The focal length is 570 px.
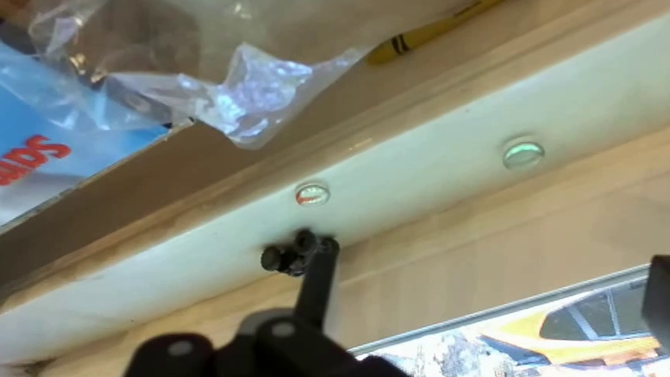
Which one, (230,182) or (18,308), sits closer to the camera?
(230,182)

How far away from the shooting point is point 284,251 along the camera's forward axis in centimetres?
31.6

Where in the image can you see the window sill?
[417, 184]

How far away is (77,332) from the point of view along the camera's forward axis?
0.405m

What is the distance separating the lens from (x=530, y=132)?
243 millimetres

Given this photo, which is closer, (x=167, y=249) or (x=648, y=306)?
(x=648, y=306)

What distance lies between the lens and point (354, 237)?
12.58 inches

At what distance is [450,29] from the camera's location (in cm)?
27.6

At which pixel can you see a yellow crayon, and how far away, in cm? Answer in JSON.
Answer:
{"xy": [452, 17], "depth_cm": 27.1}

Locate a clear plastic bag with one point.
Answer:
[253, 86]

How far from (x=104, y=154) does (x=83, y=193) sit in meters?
0.154

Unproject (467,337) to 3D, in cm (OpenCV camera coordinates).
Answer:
(7.0, 8.0, 29.7)

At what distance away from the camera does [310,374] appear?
9.6cm

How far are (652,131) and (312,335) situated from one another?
0.214m

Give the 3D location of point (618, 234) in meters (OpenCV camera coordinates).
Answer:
(0.131, 0.021, 0.254)

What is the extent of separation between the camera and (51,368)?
45.2 cm

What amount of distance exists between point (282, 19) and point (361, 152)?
7.6 cm

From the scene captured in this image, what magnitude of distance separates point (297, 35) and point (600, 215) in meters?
0.168

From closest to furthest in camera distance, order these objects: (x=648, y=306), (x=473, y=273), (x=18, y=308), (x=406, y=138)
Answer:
(x=648, y=306) → (x=406, y=138) → (x=473, y=273) → (x=18, y=308)

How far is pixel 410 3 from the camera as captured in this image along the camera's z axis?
0.883 ft
